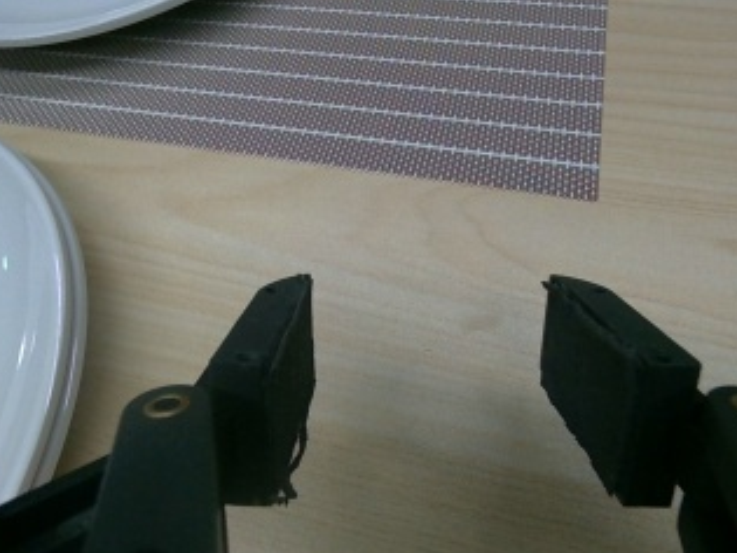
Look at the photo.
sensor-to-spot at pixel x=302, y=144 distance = 167 mm
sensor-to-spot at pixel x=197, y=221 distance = 157 mm
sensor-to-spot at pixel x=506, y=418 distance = 118 mm
